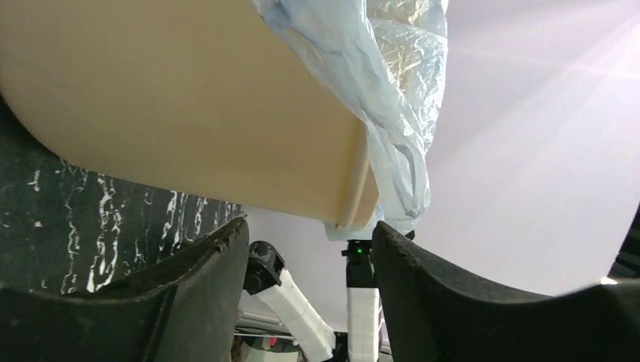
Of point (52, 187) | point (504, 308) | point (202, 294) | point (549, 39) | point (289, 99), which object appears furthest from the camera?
point (549, 39)

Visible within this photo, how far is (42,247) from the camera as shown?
25.7cm

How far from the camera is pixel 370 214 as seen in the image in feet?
0.62

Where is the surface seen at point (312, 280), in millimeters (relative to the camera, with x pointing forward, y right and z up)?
(900, -3, -267)

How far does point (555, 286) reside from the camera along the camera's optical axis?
2.605 ft

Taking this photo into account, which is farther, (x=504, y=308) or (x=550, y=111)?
(x=550, y=111)

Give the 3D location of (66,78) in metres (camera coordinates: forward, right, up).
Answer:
(0.182, -0.140, 0.060)

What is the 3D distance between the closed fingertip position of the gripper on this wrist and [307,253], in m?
0.76

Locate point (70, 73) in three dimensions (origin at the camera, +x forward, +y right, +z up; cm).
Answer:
(18.0, -13.6, 6.2)

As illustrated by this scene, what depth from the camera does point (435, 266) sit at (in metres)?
0.09

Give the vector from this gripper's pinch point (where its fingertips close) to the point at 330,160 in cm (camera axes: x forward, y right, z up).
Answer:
(3.1, 1.1, 3.1)

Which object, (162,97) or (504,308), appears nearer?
(504,308)

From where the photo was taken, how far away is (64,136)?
0.21 metres

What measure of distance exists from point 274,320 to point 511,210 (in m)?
0.64

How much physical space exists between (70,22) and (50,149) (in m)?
0.10

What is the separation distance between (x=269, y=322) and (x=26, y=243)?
63.1 cm

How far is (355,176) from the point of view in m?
0.18

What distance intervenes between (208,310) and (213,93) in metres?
0.12

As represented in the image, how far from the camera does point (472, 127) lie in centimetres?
80.2

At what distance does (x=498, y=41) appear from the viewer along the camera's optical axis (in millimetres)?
777

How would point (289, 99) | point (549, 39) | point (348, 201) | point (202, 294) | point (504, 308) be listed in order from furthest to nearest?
point (549, 39), point (348, 201), point (289, 99), point (202, 294), point (504, 308)

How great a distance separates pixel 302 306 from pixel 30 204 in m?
0.47

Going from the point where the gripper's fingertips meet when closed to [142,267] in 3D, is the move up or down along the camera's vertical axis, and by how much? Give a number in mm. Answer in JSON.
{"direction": "down", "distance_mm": 88}

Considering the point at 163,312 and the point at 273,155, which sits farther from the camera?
the point at 273,155

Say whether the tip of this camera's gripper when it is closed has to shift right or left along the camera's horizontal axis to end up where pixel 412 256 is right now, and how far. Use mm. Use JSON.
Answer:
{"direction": "right", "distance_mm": 31}

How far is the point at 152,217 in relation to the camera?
16.44 inches

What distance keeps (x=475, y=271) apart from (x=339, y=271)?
347 millimetres
